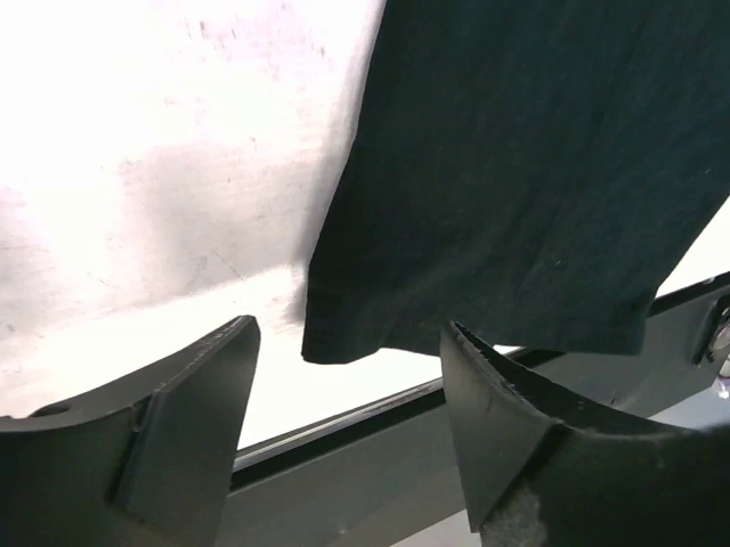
Quick one: depth of the spot at pixel (273, 393)? In metres, please. -> 0.210 m
Give me the direct distance from the spot at pixel (273, 393) to the spot at pixel (124, 51). In metres, please. -> 0.148 m
Please identify which of the spot at pixel (678, 211) and the spot at pixel (124, 51) is nearest the camera. -> the spot at pixel (124, 51)
